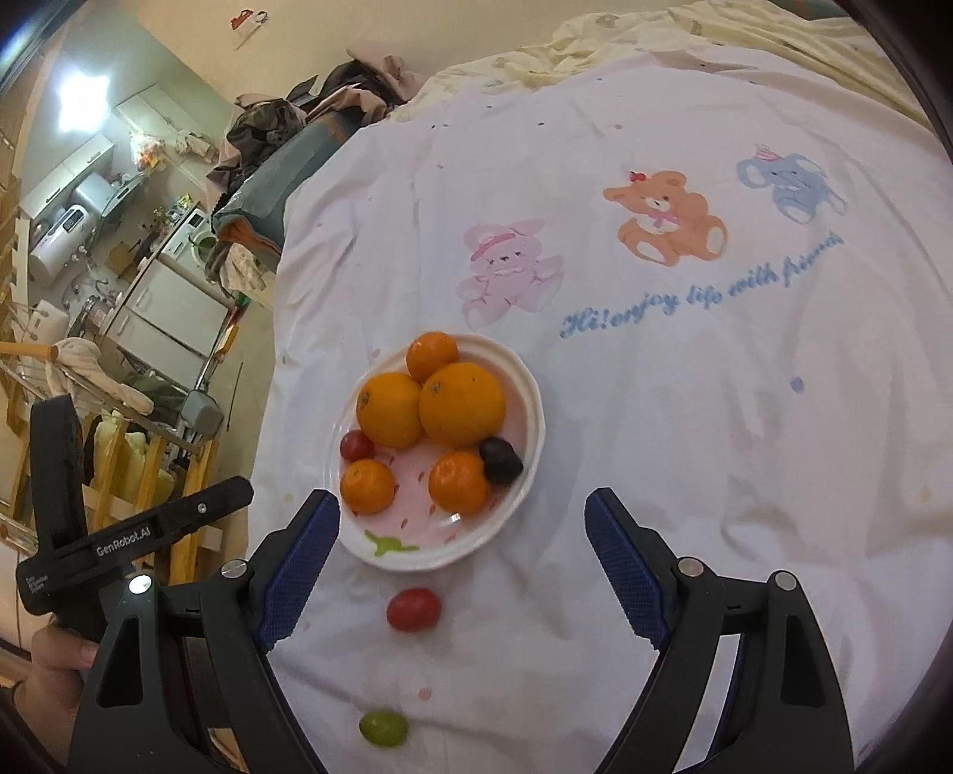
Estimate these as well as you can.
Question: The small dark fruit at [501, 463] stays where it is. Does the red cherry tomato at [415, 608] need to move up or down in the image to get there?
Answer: up

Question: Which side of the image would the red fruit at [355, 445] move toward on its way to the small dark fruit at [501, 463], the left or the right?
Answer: right

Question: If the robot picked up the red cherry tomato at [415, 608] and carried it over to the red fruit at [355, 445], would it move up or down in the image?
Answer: up

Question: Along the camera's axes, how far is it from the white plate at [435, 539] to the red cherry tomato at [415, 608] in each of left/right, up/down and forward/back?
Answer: left 12 mm, down 40 mm, back 33 mm

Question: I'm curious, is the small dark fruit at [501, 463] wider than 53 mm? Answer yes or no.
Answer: no

